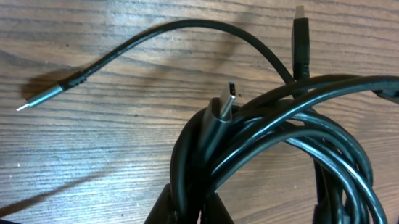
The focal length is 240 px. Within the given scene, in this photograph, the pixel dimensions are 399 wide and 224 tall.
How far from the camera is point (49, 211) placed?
7.05 inches

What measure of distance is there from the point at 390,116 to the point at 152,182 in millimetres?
333

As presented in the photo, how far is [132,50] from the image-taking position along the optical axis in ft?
0.535

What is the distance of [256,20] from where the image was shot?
19.4 centimetres

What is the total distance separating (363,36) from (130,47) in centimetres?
24.2

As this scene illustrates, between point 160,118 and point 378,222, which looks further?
point 160,118

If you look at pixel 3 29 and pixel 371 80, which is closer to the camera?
pixel 371 80

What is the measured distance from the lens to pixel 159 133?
19.4 cm

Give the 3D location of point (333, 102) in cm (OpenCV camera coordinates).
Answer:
(15.1, -1.1, 26.9)

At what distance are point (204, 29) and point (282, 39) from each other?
0.076 metres

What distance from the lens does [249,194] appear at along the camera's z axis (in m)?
0.265

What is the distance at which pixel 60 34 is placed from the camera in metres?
0.143

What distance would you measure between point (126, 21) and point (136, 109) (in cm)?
6.3

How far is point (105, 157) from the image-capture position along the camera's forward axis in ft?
0.597

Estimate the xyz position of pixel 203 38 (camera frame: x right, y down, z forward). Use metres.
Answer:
(0.003, -0.056, 0.181)

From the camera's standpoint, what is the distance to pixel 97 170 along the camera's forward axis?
0.601ft
